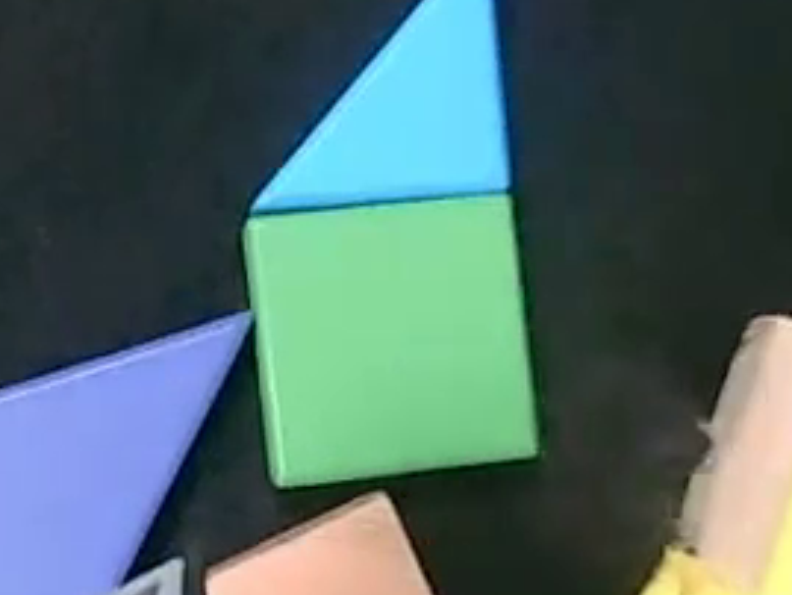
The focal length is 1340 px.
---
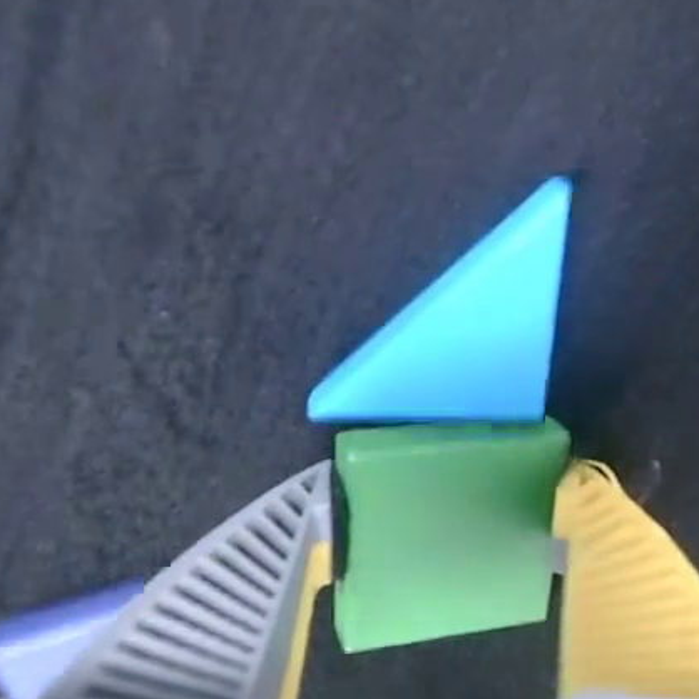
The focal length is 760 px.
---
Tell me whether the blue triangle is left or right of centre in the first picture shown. Left.
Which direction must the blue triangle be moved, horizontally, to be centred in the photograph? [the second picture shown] Left.
